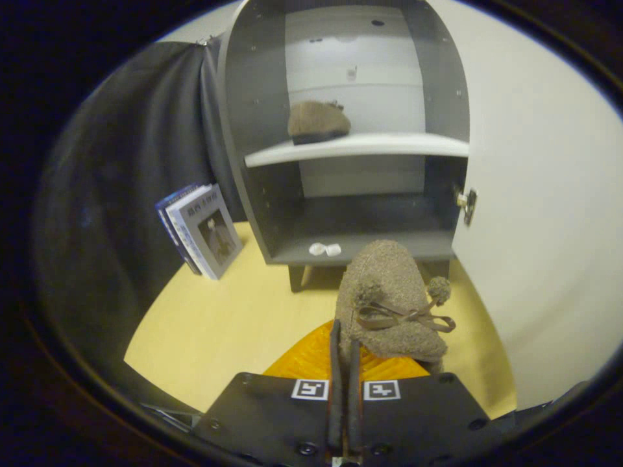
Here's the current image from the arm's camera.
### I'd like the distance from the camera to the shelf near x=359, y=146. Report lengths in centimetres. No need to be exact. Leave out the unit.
25

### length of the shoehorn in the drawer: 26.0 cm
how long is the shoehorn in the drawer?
the shoehorn is 26.0 cm long.

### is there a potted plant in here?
no, there isn't one.

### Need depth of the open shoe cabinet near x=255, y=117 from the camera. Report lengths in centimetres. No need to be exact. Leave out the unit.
31

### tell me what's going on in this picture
a gripper is holding a fuzzy brown slipper with pom-poms in front of an open grey cabinet. a similar brown one is already on the cabinet's white shelf. a couple of books stand off to the left by a dark curtain.

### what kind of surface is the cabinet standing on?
it's standing on a light, pale wood-coloured surface.

